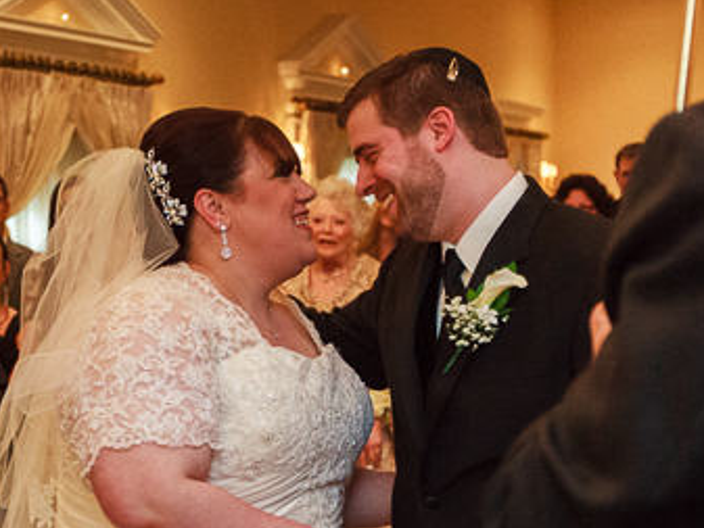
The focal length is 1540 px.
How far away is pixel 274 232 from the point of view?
281 centimetres

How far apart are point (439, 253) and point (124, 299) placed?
55 cm

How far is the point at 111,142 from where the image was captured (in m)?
9.61

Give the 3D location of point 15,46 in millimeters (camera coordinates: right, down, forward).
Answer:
(-1966, -1270, 8997)

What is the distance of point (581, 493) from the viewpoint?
1.22 meters

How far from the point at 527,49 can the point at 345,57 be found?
3.66 metres

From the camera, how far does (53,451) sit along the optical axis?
2.85 metres

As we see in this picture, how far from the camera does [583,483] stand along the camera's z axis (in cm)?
122

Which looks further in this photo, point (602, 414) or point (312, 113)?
point (312, 113)

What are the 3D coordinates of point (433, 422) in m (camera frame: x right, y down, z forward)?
(0.13, 0.25, 2.45)

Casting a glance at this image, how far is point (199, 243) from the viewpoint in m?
2.83

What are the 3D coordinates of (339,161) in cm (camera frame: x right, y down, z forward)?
(-11, -79, 1222)

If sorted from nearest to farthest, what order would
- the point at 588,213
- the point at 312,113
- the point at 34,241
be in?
the point at 588,213
the point at 34,241
the point at 312,113

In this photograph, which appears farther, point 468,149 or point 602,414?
point 468,149

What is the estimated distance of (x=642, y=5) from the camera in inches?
612

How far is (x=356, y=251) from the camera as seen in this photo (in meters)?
6.60

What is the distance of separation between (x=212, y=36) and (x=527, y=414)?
870 centimetres

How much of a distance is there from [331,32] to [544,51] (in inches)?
172

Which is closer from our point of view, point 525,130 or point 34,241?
point 34,241

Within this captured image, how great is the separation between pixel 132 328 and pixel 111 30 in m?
7.40

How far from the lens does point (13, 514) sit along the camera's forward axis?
289cm

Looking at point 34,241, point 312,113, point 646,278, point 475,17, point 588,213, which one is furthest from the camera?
point 475,17

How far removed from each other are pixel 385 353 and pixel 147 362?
0.42 m
